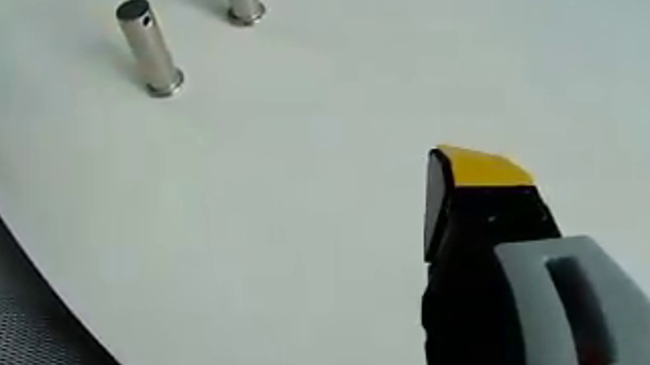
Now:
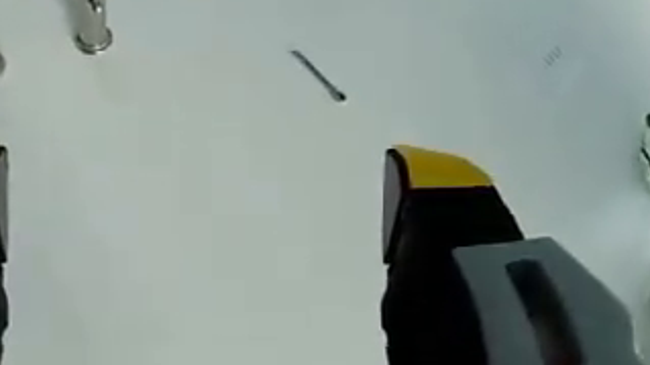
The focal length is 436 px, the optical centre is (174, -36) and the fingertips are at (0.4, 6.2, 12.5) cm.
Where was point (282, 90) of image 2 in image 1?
out of view
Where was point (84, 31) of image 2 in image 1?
[237, 6]
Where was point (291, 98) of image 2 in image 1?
out of view
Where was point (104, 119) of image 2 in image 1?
[298, 61]
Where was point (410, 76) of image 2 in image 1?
out of view
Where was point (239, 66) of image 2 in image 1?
out of view
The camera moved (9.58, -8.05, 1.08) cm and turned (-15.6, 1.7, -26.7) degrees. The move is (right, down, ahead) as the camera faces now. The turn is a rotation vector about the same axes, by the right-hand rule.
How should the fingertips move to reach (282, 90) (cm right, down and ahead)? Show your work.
Same point in image 1: out of view, so can't triangulate
Depth ~ 28.3 cm
Right of the camera ~ 7.4 cm
Down from the camera ~ 8.6 cm
From the fingertips = (right, down, depth) - fingertips = (7.4, 8.6, 28.3) - (0.4, 6.2, 12.5) = (7.0, 2.4, 15.8) cm
Would closing now pinch that exact spot? no
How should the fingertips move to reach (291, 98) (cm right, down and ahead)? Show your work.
Same point in image 1: out of view, so can't triangulate
Depth ~ 27.9 cm
Right of the camera ~ 8.0 cm
Down from the camera ~ 9.1 cm
From the fingertips = (right, down, depth) - fingertips = (8.0, 9.1, 27.9) - (0.4, 6.2, 12.5) = (7.6, 2.9, 15.4) cm
Would closing now pinch that exact spot? no
